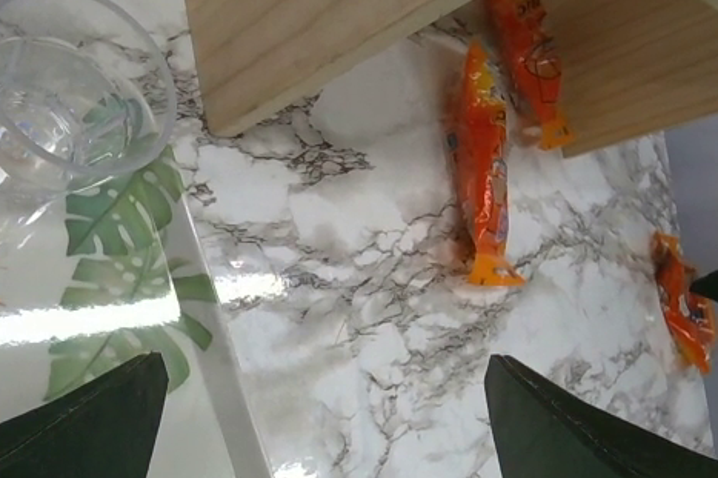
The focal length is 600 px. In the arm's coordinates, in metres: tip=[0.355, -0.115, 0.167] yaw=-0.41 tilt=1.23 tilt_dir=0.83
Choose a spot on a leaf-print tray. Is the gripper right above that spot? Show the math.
Leaf-print tray: pixel (71, 292)
Going straight down, the gripper lands at: (104, 394)
Error right in the image: about -0.018 m
Error up in the image: about 0.040 m
Image right, in the arm's axes = (cos(yaw), sin(yaw)) = (cos(-0.41), sin(-0.41)) = (0.917, -0.399)
Image up, in the arm's axes = (-sin(yaw), cos(yaw)) = (0.399, 0.917)
Move = error right * image right + error up * image up = -0.018 * (0.917, -0.399) + 0.040 * (0.399, 0.917) = (-0.001, 0.044) m
Target = tip + move = (0.355, -0.115) + (-0.001, 0.044) = (0.354, -0.071) m
Length of the move = sqrt((-0.001)^2 + 0.044^2) = 0.044 m
Lined up (within 0.02 m)? 0.044 >= 0.02, so no
